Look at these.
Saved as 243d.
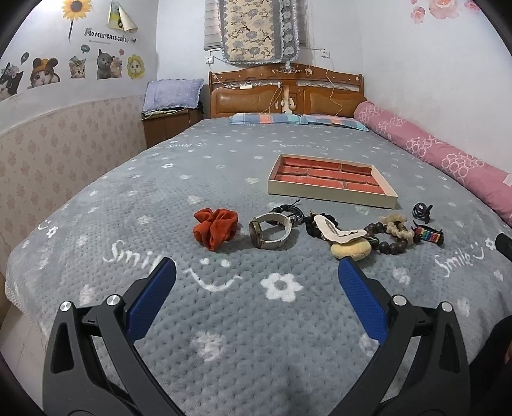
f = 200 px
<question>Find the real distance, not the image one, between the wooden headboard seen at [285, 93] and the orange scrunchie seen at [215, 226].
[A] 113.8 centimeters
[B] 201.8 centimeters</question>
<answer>B</answer>
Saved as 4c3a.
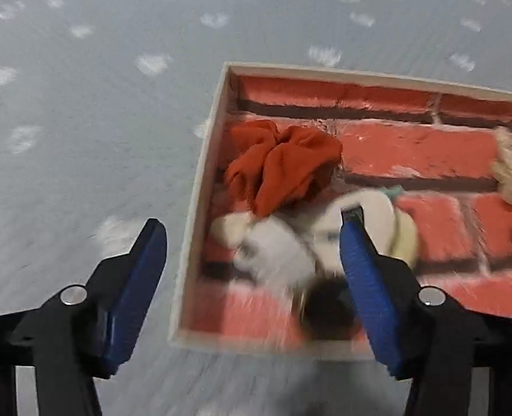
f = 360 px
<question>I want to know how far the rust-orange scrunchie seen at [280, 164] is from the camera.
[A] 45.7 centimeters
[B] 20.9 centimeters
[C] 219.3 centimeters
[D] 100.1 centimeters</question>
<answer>B</answer>
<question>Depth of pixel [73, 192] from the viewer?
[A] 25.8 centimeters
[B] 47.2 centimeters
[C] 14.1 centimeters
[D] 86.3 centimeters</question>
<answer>A</answer>
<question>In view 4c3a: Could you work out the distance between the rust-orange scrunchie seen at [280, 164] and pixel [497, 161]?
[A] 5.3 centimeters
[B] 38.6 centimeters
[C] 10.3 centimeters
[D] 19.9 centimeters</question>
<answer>D</answer>
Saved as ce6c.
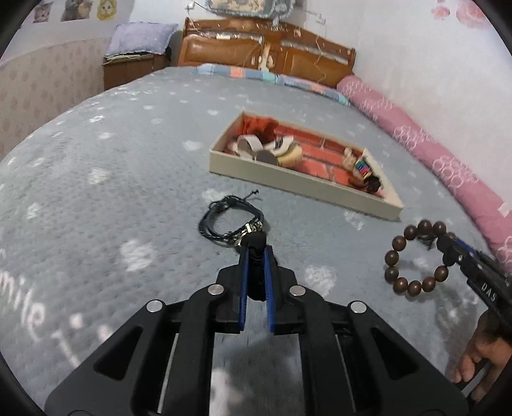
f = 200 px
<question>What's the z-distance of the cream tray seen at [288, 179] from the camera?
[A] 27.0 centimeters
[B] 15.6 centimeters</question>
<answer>A</answer>
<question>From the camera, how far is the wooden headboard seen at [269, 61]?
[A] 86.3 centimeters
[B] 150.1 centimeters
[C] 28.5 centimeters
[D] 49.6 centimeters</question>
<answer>B</answer>
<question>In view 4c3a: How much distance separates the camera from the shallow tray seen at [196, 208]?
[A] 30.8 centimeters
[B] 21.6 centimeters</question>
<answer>B</answer>
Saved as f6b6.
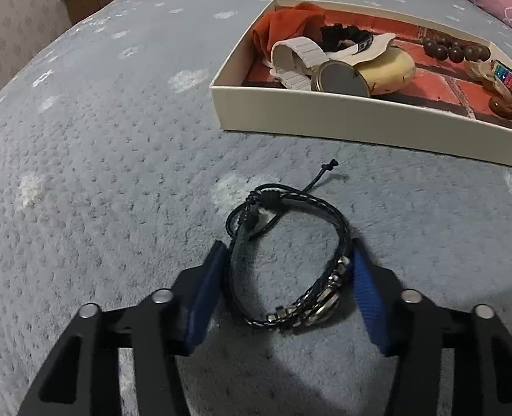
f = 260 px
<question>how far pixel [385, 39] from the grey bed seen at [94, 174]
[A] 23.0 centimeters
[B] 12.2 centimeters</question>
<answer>A</answer>
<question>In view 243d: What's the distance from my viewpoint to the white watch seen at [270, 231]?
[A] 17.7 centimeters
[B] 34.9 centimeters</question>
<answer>B</answer>
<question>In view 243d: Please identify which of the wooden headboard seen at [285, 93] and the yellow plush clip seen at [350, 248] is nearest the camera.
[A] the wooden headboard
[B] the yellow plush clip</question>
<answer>B</answer>
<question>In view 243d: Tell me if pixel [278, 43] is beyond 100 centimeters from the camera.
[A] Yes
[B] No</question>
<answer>A</answer>
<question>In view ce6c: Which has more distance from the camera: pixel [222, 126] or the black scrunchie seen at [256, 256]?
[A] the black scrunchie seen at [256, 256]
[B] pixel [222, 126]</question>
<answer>B</answer>
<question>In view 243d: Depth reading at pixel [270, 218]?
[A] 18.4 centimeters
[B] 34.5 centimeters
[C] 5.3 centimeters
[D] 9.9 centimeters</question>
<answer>B</answer>
